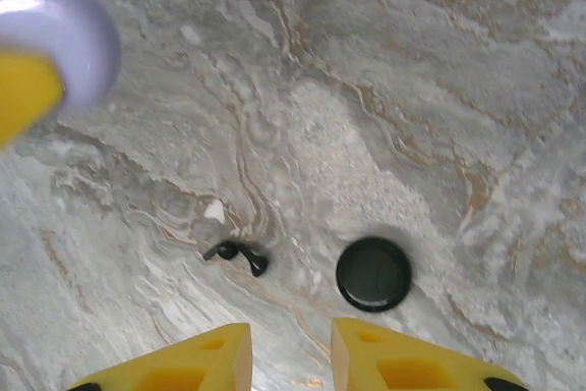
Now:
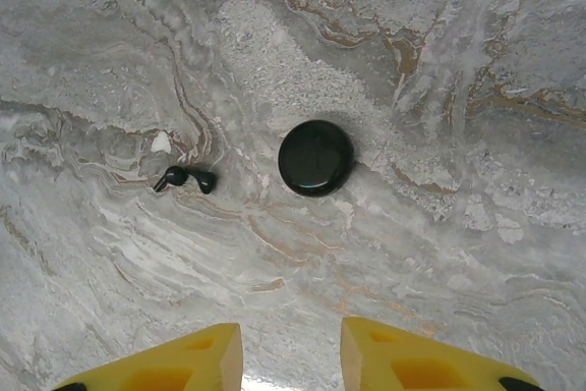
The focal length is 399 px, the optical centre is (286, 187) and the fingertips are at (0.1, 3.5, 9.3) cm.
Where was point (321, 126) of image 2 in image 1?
[385, 247]
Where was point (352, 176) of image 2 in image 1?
[406, 298]
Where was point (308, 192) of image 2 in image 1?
[362, 308]
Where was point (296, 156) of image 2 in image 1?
[356, 272]
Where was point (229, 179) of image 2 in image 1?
[280, 266]
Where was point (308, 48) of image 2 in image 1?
[379, 156]
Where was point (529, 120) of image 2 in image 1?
out of view
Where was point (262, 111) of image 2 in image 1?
[323, 207]
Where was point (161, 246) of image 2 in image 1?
[202, 314]
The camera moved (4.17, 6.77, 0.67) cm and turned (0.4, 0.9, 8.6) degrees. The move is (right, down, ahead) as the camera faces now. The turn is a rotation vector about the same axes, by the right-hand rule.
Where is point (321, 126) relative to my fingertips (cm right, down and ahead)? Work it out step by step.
Same point in image 1: (385, 247)
Lens distortion: small
Corrected for the turn = (385, 247) rotated by (-0.4, -0.9, -8.6) degrees = (387, 235)
Parallax in y = 235 - 126 = 109 px
Pixels from centre = 235 - 187 = 48 px
Depth = (focal length × move down - pixels from centre × move ahead) / parallax = (399 × 6.77 - 48 × 0.67) / 109 = (2701.23 - 32.16) / 109 = 2669.07 / 109 = 24.5 cm
Right of the camera = (x - centre x) × depth / focal length = (321 - 286) × 24.5 / 399 = 2.1 cm
Down from the camera = (y - centre y) × depth / focal length = (126 - 187) × 24.5 / 399 = -3.7 cm
From the fingertips = (right, down, depth) - fingertips = (2.1, -3.7, 24.5) - (0.1, 3.5, 9.3) = (2.0, -7.2, 15.2) cm
Between the fingers? no
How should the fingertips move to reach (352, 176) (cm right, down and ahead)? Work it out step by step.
Same point in image 1: (406, 298)
Lens distortion: small
Corrected for the turn = (406, 298) rotated by (-0.4, -0.9, -8.6) degrees = (415, 282)
Parallax in y = 282 - 176 = 106 px
Pixels from centre = 282 - 187 = 95 px
Depth = (focal length × move down - pixels from centre × move ahead) / parallax = (399 × 6.77 - 95 × 0.67) / 106 = (2701.23 - 63.65) / 106 = 2637.58 / 106 = 24.9 cm
Right of the camera = (x - centre x) × depth / focal length = (352 - 286) × 24.9 / 399 = 4.1 cm
Down from the camera = (y - centre y) × depth / focal length = (176 - 187) × 24.9 / 399 = -0.7 cm
From the fingertips = (right, down, depth) - fingertips = (4.1, -0.7, 24.9) - (0.1, 3.5, 9.3) = (4.0, -4.2, 15.6) cm
Between the fingers? no
